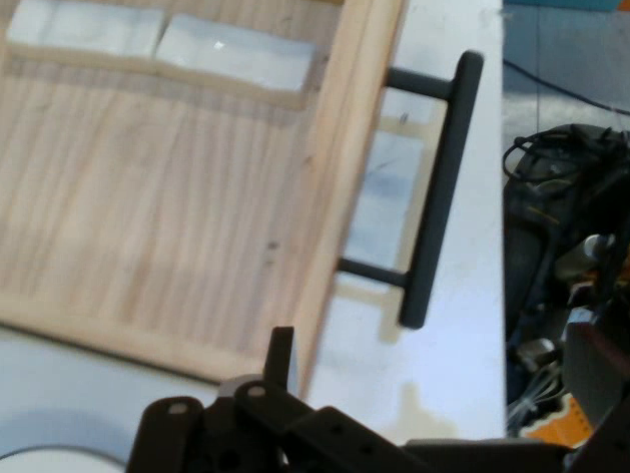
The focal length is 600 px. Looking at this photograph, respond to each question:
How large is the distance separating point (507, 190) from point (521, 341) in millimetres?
210

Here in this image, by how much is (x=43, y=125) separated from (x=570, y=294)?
0.600 m

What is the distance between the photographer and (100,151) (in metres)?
0.424

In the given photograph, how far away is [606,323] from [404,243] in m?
0.378

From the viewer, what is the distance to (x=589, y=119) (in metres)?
1.027

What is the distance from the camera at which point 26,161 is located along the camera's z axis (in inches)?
16.74

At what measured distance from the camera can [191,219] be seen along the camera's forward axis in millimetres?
413

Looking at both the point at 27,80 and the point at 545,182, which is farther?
the point at 545,182

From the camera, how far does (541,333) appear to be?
70.1 centimetres

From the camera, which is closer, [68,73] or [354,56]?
[354,56]

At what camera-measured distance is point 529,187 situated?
2.757 ft

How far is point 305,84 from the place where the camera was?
0.403 metres

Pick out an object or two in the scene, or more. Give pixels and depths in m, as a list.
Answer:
- drawer floor (147,197): 0.417 m
- white blocks (161,42): 0.416 m
- handle (437,197): 0.349 m

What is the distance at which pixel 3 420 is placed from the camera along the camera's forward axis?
0.406 meters

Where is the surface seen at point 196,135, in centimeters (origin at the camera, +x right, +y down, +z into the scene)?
(-8.3, -7.0, 42.5)

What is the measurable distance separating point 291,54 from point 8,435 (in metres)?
0.315

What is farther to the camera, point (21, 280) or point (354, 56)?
point (21, 280)

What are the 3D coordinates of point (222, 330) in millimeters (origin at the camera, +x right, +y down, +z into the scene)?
(-60, 61, 396)
